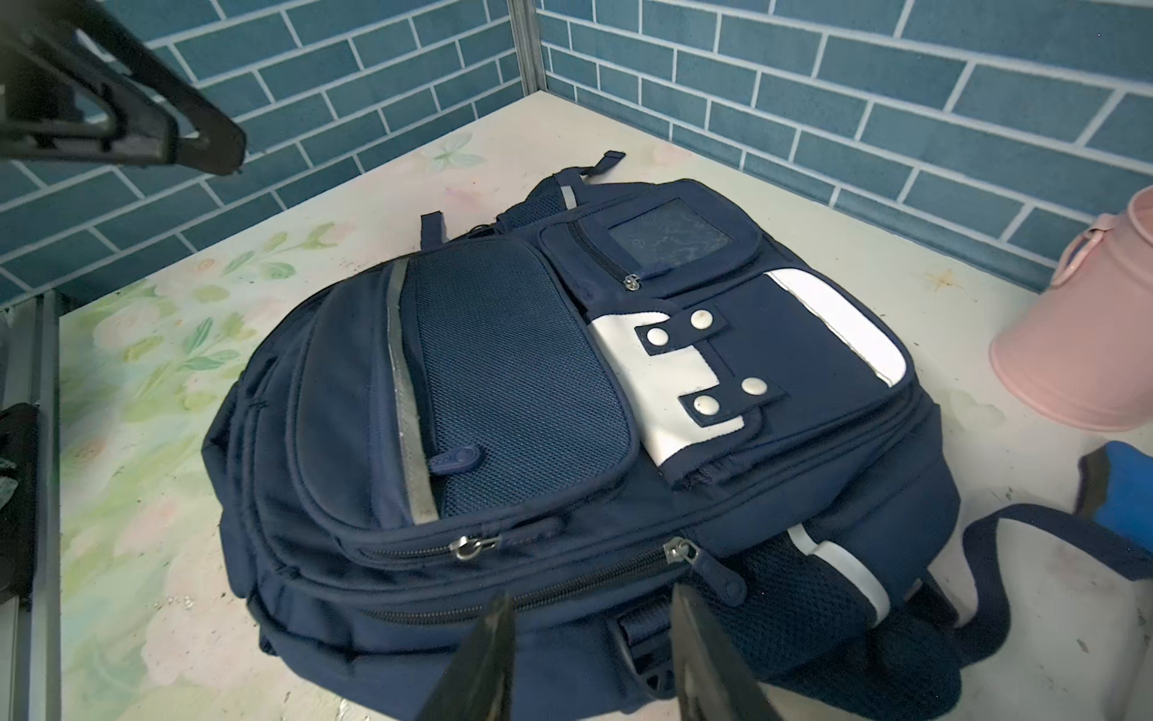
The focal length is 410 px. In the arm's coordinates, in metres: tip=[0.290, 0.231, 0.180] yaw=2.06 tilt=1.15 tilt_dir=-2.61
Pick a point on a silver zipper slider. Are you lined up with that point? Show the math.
Silver zipper slider: at (466, 547)
Where the gripper would land if lowered vertically: (603, 665)
Gap right in the picture ≈ -0.056 m
Gap up in the picture ≈ 0.037 m
Picture right, in the arm's axes = (cos(yaw), sin(yaw)) = (cos(2.06), sin(2.06)) = (-0.470, 0.883)
Picture up, in the arm's axes = (-sin(yaw), cos(yaw)) = (-0.883, -0.470)
Move = gap right × picture right + gap up × picture up = -0.056 × (-0.470, 0.883) + 0.037 × (-0.883, -0.470) = (-0.006, -0.067) m
Target = tip + move = (0.290, 0.231) + (-0.006, -0.067) = (0.284, 0.164) m
Length of the move = √((-0.006)² + (-0.067)²) = 0.067 m
Lined up (within 0.02 m)? 0.067 ≥ 0.02, so no
